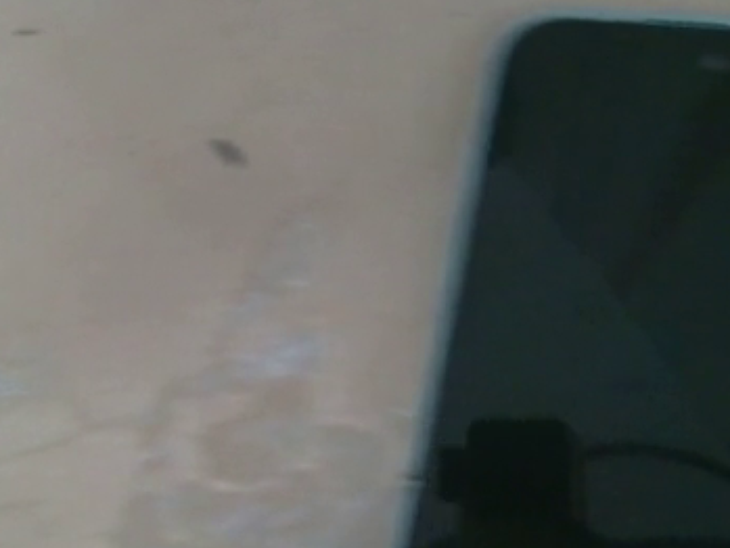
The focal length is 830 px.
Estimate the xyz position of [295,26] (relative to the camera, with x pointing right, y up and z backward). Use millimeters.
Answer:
(-18, 61, -210)

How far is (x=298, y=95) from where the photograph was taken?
20.6 centimetres

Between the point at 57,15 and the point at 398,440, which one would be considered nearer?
the point at 398,440

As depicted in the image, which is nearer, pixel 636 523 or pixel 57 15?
pixel 636 523

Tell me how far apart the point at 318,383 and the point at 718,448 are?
8.1 cm

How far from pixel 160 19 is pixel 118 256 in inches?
2.52

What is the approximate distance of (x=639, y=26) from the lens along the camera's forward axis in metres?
0.186

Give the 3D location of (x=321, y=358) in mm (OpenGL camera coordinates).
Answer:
(-10, -20, -189)

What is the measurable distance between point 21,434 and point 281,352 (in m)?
0.069

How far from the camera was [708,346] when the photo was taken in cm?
16.8

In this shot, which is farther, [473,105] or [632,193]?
[473,105]

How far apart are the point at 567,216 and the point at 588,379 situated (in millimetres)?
34

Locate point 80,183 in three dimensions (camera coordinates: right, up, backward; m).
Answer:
(-0.074, 0.024, -0.208)

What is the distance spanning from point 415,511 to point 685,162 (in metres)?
0.088

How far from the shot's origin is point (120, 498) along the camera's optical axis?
0.611 ft

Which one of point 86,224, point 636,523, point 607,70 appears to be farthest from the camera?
point 86,224

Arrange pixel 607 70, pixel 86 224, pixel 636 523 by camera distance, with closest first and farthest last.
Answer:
pixel 636 523 < pixel 607 70 < pixel 86 224

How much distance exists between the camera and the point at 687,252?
17.3 cm

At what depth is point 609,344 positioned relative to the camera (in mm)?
171

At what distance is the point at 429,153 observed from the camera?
0.648 feet

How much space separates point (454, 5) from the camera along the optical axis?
0.675 ft

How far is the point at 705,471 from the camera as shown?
0.535 feet
